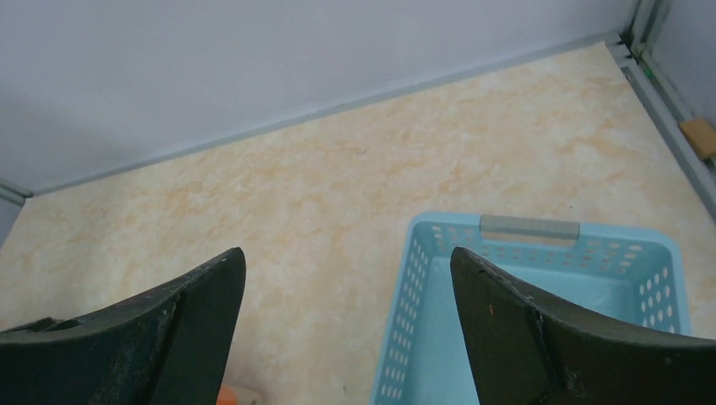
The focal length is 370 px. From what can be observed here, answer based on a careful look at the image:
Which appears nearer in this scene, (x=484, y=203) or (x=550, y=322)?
(x=550, y=322)

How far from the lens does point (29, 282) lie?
2.085 feet

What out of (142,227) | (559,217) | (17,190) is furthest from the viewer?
(17,190)

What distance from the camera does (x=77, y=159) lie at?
721 mm

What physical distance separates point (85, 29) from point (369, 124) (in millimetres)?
413

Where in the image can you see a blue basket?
(540, 278)

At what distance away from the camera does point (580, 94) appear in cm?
46.1

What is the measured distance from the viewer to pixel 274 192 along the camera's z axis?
549mm

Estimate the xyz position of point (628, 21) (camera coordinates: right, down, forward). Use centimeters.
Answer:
(37.0, -25.1, 49.3)

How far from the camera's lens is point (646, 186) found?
381mm

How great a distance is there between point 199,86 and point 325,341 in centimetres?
44.0

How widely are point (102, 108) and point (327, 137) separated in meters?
0.394

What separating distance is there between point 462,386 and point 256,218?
34.8 centimetres

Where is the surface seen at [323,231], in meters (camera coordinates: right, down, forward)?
(-0.046, 0.035, 0.485)

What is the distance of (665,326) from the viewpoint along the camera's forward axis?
27.3cm

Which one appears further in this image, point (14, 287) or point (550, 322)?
point (14, 287)

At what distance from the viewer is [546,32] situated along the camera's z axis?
0.507m

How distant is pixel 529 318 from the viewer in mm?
84
